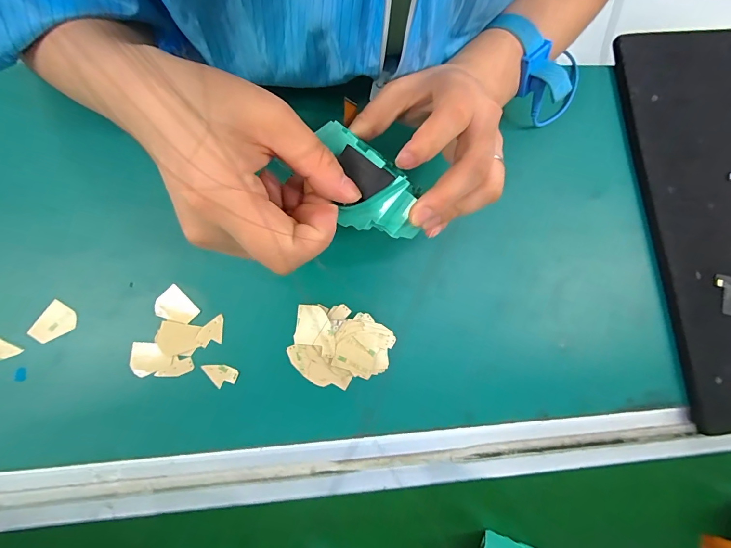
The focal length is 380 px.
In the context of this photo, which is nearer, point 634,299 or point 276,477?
point 276,477

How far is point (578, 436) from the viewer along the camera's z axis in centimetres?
29.5

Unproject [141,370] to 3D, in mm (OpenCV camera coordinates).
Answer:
(-161, 69, 279)

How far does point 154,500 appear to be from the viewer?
27.2 centimetres

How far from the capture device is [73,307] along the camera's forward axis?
0.283 m

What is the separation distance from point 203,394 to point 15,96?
0.272m

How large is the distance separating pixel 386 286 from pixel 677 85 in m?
0.312

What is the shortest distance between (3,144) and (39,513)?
10.59 inches

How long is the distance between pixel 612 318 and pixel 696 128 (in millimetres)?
186

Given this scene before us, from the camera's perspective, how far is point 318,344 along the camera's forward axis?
286 mm

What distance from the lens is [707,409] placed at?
29.9cm

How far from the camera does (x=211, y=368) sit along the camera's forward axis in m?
0.284

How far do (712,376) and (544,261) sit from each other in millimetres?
160

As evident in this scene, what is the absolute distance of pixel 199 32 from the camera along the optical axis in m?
0.224

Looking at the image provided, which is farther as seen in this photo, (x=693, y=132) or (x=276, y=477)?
(x=693, y=132)

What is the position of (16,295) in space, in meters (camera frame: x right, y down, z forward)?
(-0.253, 0.015, 0.282)

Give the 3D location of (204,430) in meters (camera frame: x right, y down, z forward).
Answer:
(-0.115, 0.112, 0.278)

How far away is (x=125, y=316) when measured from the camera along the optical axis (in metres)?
0.284

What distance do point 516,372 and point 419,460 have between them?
0.332 feet

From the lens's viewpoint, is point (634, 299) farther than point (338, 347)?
Yes

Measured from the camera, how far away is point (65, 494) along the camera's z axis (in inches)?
10.58
